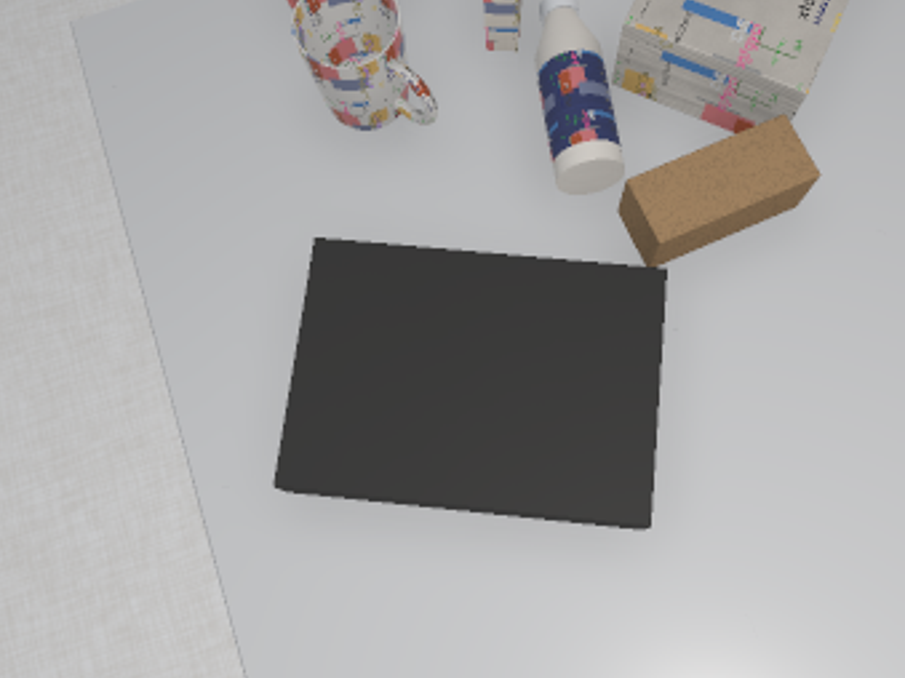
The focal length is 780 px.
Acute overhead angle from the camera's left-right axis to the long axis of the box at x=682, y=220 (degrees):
23
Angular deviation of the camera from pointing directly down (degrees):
18
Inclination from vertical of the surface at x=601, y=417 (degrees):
90
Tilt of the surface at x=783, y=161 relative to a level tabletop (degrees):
0
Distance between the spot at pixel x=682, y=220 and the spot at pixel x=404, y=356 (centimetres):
21
